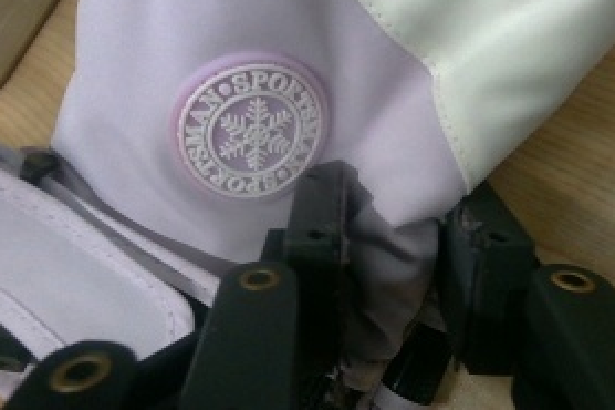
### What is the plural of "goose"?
Geese.

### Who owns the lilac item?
Can't tell from the photo.

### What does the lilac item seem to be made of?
It seems to be made of smooth, stitched fabric.

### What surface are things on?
A wooden surface.

### In the real world, how wide is the round snowflake badge seen at column 251, row 129 (metres)?
about 0.027 meters

